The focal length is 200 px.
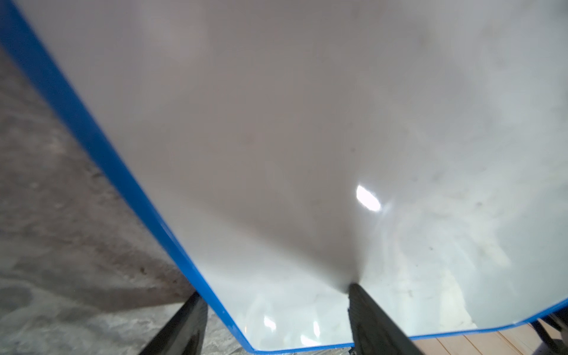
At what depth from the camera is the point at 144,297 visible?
80 mm

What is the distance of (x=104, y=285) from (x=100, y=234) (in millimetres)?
23

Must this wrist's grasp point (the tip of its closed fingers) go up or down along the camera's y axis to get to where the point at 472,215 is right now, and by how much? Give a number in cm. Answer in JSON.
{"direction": "up", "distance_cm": 3.9}

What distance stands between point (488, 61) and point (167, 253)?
104 mm

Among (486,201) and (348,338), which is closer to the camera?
(486,201)

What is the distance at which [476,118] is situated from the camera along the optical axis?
51 mm

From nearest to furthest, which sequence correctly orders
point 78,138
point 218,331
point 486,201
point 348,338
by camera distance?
1. point 78,138
2. point 486,201
3. point 218,331
4. point 348,338

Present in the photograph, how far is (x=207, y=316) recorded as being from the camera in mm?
93

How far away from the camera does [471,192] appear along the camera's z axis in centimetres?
6.4

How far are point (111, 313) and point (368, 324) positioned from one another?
98 millimetres

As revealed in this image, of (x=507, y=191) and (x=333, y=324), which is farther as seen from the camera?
(x=333, y=324)

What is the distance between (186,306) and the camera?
79 millimetres

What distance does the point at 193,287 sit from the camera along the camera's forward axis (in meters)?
0.09

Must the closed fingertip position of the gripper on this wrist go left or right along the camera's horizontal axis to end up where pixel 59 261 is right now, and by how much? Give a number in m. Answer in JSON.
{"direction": "left", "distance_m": 0.063}

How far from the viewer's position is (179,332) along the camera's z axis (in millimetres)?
67

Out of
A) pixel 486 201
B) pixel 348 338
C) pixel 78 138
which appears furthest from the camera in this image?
pixel 348 338

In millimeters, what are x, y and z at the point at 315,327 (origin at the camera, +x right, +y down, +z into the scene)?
(24, 90, 131)

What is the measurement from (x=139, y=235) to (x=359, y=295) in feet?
0.28

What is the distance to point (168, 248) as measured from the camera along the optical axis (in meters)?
0.07

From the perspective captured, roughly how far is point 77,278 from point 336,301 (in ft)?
0.39

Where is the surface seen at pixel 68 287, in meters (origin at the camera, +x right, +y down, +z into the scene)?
(-0.067, 0.032, 0.063)

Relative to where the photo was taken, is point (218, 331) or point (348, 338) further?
point (348, 338)

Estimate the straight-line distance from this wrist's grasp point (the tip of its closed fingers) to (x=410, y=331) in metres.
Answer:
0.15

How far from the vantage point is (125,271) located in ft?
0.23

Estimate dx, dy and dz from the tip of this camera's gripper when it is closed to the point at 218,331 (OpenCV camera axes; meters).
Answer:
(-0.036, 0.033, 0.023)

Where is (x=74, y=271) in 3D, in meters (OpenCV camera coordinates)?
(-0.063, 0.026, 0.061)
